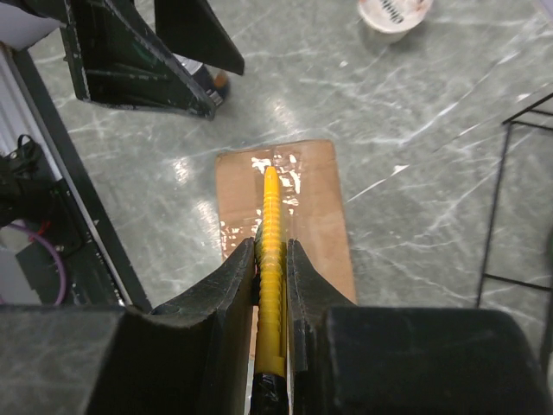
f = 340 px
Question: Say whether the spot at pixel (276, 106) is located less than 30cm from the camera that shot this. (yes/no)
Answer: No.

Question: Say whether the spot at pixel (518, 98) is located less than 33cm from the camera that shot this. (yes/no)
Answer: No.

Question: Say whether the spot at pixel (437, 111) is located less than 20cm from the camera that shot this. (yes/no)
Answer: No.

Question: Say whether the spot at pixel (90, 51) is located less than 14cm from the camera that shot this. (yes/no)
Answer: No.

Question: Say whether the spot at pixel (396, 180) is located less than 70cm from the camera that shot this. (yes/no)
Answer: Yes.

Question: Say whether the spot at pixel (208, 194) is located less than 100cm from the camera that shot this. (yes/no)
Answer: Yes.

